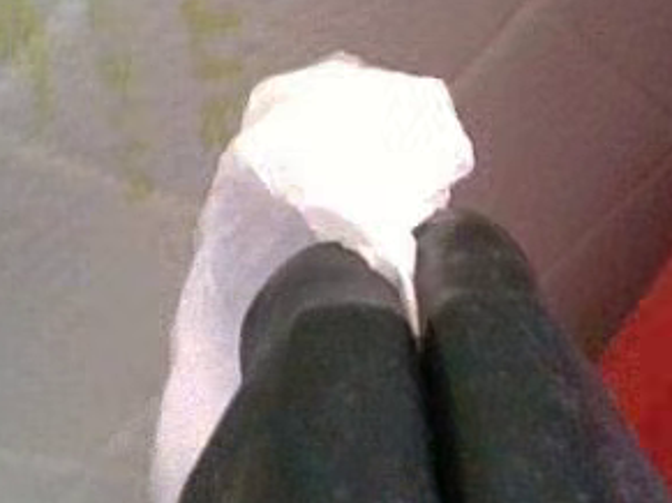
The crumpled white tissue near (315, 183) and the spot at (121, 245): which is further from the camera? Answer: the spot at (121, 245)
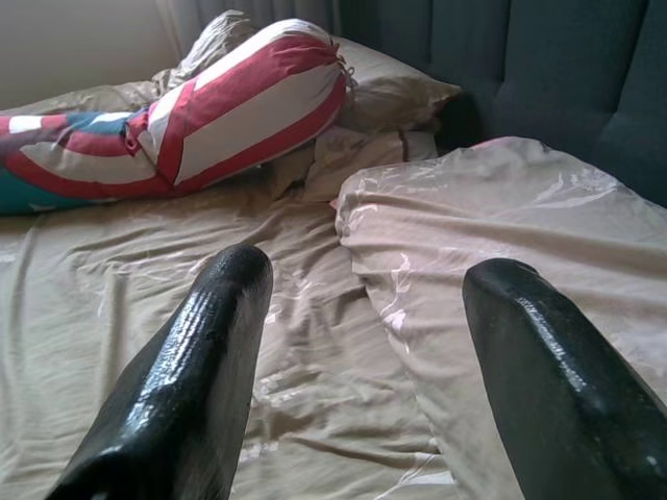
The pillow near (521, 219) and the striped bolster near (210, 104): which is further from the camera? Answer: the striped bolster
